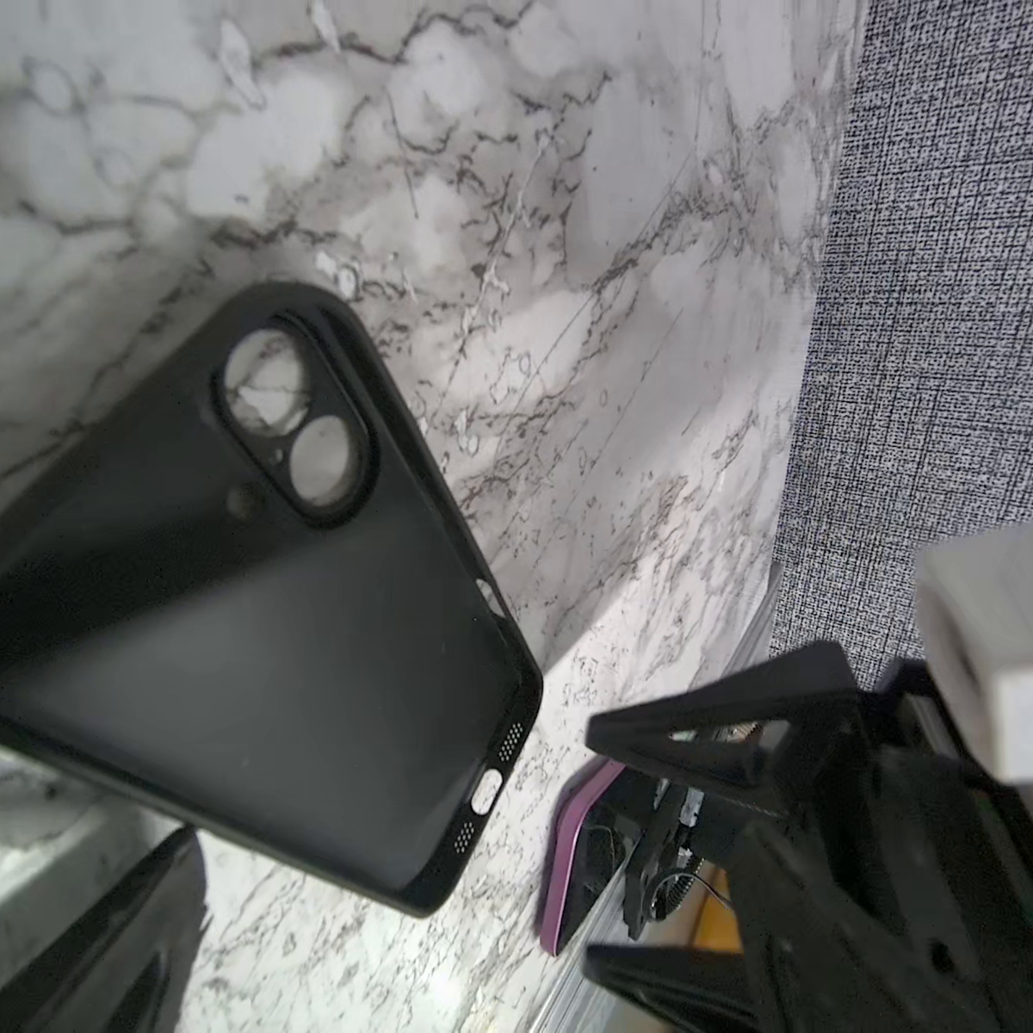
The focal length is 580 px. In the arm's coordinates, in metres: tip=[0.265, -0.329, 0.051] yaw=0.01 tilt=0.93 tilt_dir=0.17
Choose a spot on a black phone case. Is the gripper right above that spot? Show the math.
Black phone case: pixel (272, 661)
Spot straight below the gripper: (295, 753)
Error right in the picture ≈ -0.003 m
Error up in the picture ≈ 0.021 m
Picture right, in the arm's axes = (cos(yaw), sin(yaw)) = (cos(0.01), sin(0.01)) = (1.000, 0.010)
Picture up, in the arm's axes = (-sin(yaw), cos(yaw)) = (-0.010, 1.000)
Move = error right × picture right + error up × picture up = -0.003 × (1.000, 0.010) + 0.021 × (-0.010, 1.000) = (-0.003, 0.021) m
Goal = tip + move = (0.265, -0.329) + (-0.003, 0.021) = (0.262, -0.308) m
Length of the move = √((-0.003)² + 0.021²) = 0.021 m
Lined up (within 0.02 m)? 0.021 ≥ 0.02, so no
